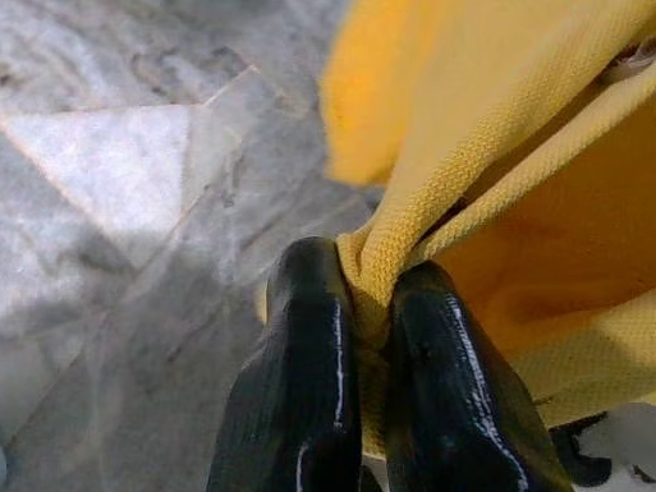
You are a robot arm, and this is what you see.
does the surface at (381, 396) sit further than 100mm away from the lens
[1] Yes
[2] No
2
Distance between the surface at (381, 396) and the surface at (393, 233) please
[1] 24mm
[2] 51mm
1
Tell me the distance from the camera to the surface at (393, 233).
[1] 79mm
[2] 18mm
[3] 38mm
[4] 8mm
1
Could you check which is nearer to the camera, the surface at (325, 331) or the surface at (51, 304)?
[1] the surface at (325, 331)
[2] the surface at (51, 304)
1
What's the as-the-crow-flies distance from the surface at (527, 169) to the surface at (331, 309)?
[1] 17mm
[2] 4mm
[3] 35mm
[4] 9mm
3
